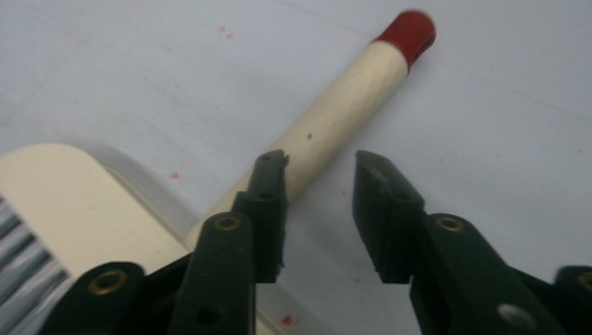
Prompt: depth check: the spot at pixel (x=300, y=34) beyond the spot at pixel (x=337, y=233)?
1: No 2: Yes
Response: 2

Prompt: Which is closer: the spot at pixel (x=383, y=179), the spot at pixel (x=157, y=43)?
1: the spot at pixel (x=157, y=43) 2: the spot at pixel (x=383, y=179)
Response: 2

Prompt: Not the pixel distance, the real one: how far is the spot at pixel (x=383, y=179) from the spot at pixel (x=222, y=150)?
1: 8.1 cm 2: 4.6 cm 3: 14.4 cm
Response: 1

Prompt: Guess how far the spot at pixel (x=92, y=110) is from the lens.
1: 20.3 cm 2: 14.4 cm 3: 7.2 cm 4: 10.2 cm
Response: 2

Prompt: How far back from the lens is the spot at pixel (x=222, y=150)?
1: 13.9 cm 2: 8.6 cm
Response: 1

